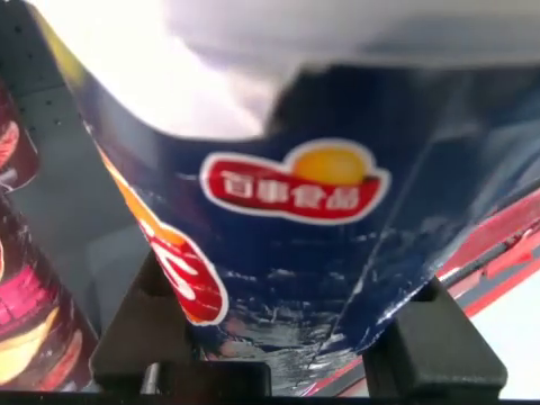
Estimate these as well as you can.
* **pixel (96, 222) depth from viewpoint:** 30.3 cm
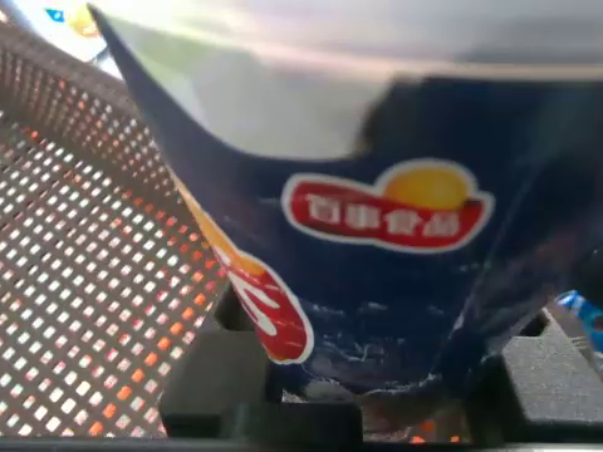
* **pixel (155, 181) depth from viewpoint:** 29.2 cm
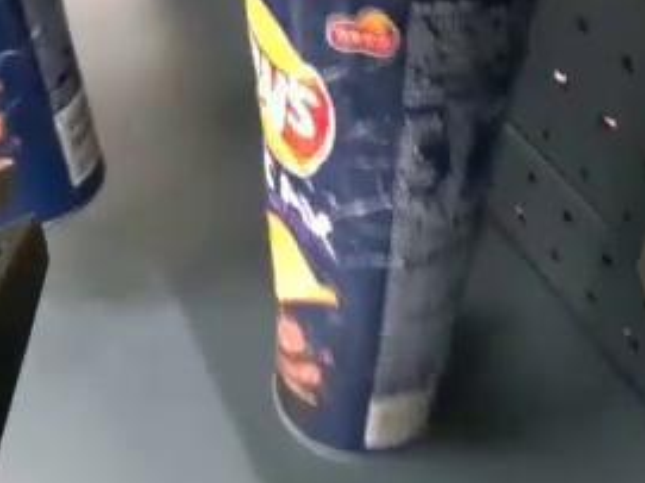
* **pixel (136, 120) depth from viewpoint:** 44.1 cm
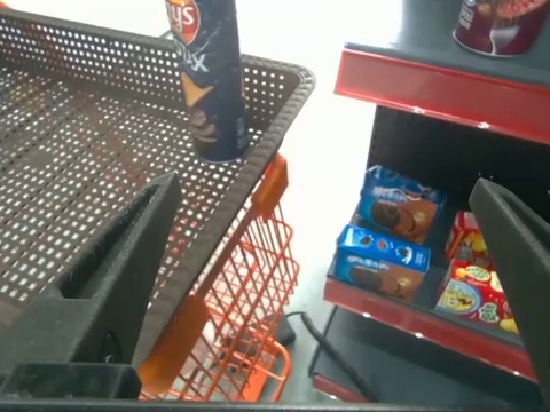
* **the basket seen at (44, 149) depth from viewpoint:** 45.1 cm
